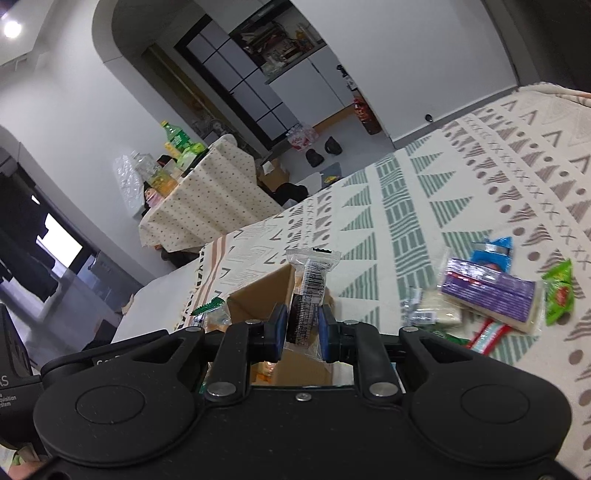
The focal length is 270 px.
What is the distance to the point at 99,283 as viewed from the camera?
6.974 feet

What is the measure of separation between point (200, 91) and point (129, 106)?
1.723 meters

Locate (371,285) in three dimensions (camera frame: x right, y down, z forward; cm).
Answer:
(9.9, 6.3, 38.8)

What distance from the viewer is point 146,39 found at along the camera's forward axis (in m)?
2.108

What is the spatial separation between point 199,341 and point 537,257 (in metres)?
0.342

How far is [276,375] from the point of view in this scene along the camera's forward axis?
0.790ft

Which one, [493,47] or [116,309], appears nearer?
[493,47]

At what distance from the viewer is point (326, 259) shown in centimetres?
14.3

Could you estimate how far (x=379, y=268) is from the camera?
40.2 cm

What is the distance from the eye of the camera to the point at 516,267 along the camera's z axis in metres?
0.248

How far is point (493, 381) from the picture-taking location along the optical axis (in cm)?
5.0

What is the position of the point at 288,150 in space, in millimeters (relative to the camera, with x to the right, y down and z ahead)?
(-163, -978, 2811)

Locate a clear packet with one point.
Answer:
(308,292)

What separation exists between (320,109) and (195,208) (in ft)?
6.615

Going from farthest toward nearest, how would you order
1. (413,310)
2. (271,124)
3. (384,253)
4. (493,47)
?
(271,124), (493,47), (384,253), (413,310)

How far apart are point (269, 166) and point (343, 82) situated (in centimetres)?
108.8

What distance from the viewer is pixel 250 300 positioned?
0.431m

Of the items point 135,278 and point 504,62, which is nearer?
point 504,62
